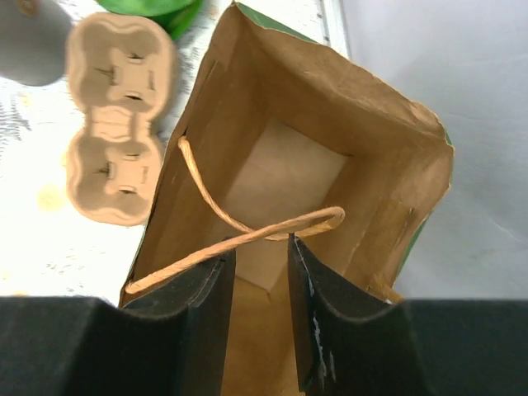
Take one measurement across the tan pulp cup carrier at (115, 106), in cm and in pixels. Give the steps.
True size ≈ 21.1 cm
Edges: (103, 221), (126, 16)
Apparent size = √((126 - 103)² + (221 - 16)²) = 206 px
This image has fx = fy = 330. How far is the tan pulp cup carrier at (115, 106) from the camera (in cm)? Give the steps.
Distance from the camera = focal length · true size / apparent size = 330 · 21.1 / 206 = 33.8 cm
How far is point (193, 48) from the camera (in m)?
0.383
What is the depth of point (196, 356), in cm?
6.8
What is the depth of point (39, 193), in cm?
40.5
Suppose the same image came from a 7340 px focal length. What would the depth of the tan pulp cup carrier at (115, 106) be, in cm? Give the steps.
Distance from the camera = focal length · true size / apparent size = 7340 · 21.1 / 206 = 751.8 cm
